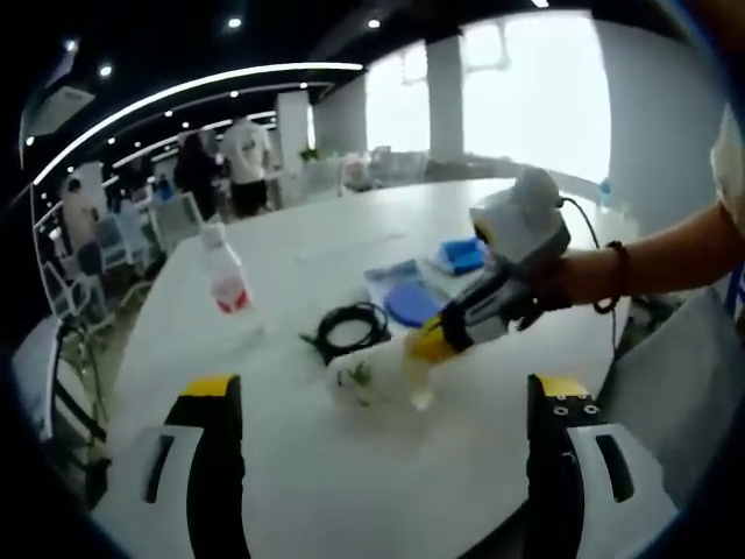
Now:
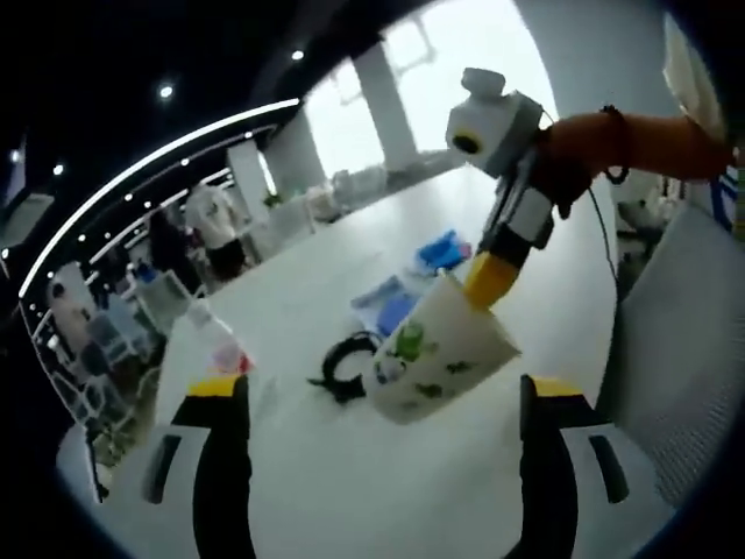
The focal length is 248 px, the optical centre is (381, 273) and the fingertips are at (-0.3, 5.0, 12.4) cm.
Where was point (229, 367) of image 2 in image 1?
[227, 298]
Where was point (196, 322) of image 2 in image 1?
[206, 244]
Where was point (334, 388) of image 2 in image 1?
[325, 351]
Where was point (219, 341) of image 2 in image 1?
[224, 271]
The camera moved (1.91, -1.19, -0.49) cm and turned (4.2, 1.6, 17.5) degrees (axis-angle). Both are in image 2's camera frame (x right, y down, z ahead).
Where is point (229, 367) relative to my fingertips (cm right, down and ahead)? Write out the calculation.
Same point in image 1: (227, 298)
Lens distortion: too large to triangulate
Depth ≈ 26.3 cm
Right of the camera ≈ -20.0 cm
Down from the camera ≈ 12.4 cm
Offset = (right, down, depth) - fingertips = (-20.0, 12.4, 26.3) - (-0.3, 5.0, 12.4) = (-19.7, 7.4, 13.9) cm
Between the fingers? no
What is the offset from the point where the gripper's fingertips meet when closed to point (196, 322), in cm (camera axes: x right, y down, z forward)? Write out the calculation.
Same point in image 1: (206, 244)
Lens distortion: too large to triangulate
Depth ≈ 24.5 cm
Right of the camera ≈ -23.7 cm
Down from the camera ≈ 6.2 cm
Offset = (right, down, depth) - fingertips = (-23.7, 6.2, 24.5) - (-0.3, 5.0, 12.4) = (-23.4, 1.2, 12.1) cm
Between the fingers? no
